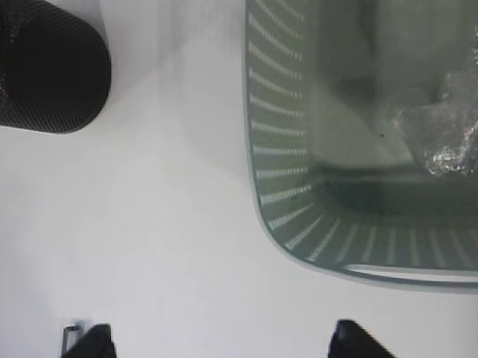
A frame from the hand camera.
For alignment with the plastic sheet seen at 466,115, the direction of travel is right.
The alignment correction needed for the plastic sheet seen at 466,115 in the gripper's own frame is 0.12 m to the right and 0.02 m up.
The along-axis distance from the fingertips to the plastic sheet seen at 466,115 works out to 0.14 m.
